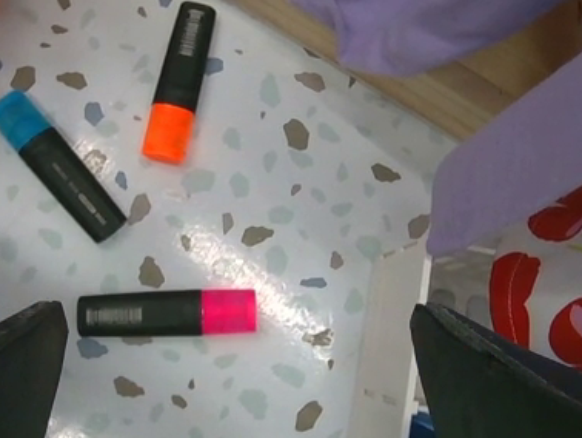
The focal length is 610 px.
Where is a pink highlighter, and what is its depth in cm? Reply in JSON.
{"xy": [214, 310], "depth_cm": 35.4}
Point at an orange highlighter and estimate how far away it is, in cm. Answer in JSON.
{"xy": [183, 71], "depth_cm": 37.6}
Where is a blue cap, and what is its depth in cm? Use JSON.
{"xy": [19, 119], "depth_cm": 36.2}
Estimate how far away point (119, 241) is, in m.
0.372
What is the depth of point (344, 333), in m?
0.374
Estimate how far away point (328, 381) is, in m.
0.370
